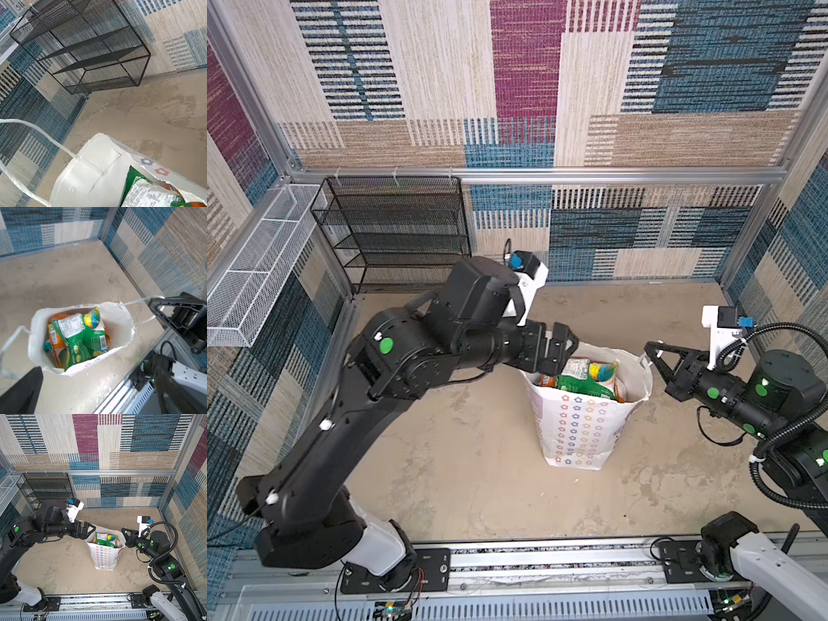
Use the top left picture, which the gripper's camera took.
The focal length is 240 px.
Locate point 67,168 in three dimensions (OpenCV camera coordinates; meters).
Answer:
(-0.048, 0.083, 0.323)

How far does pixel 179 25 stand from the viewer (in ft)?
2.137

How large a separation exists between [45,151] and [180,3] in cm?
68.1

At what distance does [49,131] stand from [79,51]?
32.9 cm

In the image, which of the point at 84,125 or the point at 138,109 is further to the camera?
the point at 84,125

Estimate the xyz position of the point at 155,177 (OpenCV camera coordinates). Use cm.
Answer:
(5.1, 6.8, 23.5)

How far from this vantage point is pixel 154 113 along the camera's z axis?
68.6cm

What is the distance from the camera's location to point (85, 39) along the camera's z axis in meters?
0.812

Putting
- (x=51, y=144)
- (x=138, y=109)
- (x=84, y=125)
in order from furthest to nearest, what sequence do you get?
(x=51, y=144) > (x=84, y=125) > (x=138, y=109)

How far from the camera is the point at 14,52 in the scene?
0.867 m

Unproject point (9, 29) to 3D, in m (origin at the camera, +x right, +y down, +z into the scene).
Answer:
(-0.334, -0.244, 0.836)

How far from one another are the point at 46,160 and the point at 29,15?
512mm

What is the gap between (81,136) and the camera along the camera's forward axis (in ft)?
2.781

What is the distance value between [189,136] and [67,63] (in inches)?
20.11

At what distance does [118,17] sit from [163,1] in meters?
0.136

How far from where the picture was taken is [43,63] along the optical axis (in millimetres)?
932

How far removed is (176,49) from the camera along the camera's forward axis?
71.1cm

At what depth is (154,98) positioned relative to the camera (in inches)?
28.78

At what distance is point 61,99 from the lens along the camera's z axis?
39.45 inches

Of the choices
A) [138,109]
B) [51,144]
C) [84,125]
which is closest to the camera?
[138,109]

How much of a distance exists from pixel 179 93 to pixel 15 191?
0.642 meters
